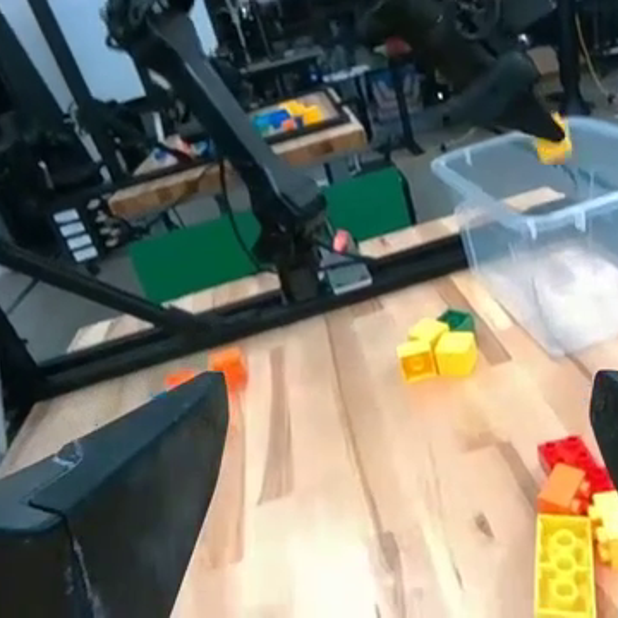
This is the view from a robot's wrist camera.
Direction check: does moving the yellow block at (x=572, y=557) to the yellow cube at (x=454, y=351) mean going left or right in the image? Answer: left
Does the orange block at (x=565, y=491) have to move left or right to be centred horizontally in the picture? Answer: left
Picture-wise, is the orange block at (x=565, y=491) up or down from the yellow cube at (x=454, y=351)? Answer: down
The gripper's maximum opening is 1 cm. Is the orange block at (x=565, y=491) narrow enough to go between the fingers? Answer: nope
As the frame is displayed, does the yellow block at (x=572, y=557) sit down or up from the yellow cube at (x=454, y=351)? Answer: down
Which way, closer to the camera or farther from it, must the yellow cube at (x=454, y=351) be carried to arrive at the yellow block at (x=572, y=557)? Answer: closer
